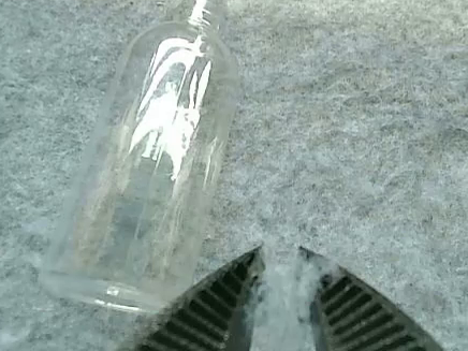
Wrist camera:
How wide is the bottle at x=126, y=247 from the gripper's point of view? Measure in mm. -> 50mm
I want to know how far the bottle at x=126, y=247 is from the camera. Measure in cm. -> 16.7cm
